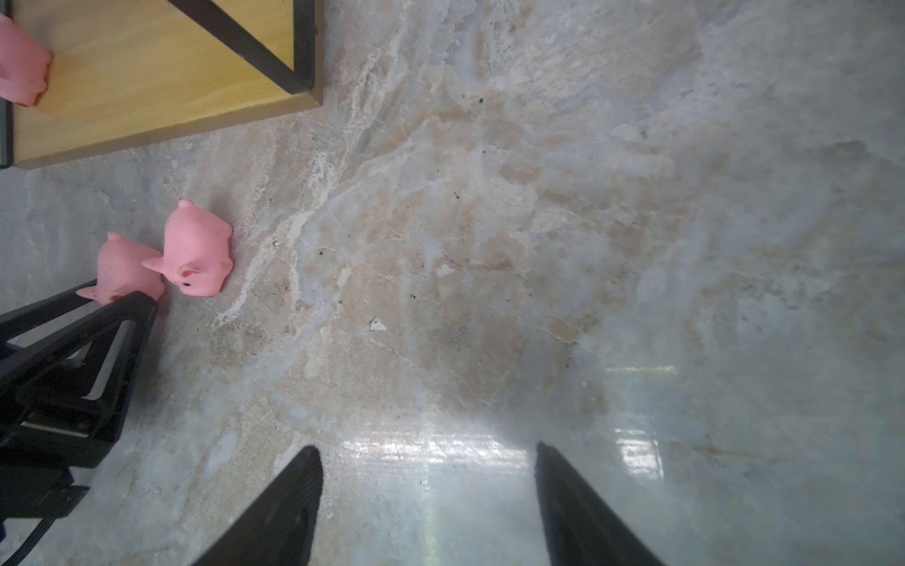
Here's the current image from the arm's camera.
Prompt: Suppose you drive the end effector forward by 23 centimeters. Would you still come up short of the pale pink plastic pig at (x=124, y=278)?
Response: no

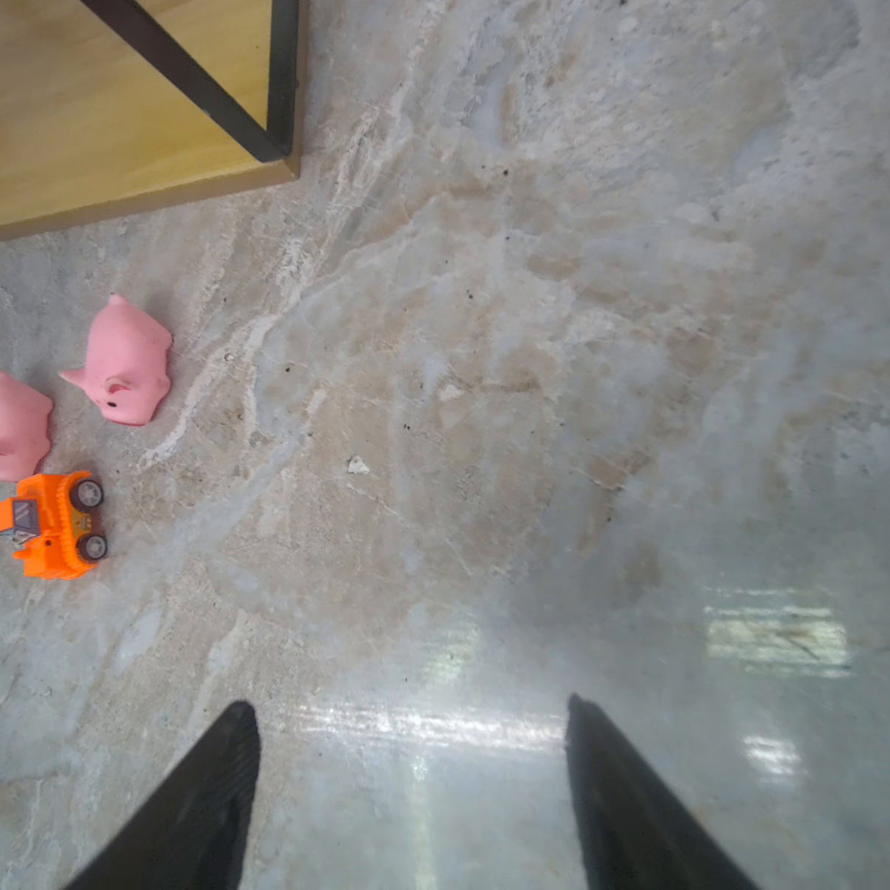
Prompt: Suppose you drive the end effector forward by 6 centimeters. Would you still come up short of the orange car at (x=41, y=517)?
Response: yes

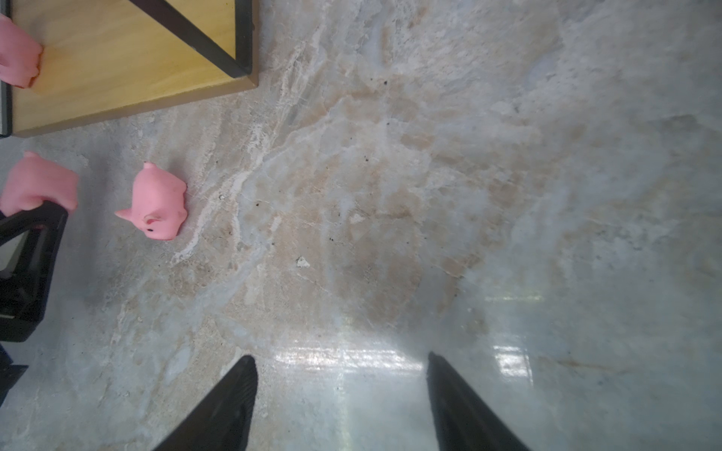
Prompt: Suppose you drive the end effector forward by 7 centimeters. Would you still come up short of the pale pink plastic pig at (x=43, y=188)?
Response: yes

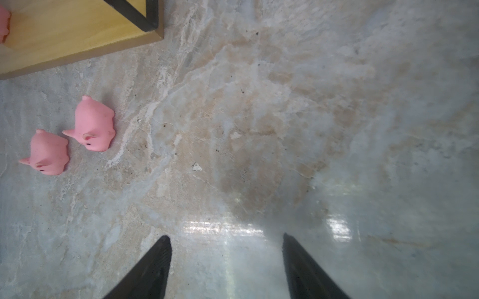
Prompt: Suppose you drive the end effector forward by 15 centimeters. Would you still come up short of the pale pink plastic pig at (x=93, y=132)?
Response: no

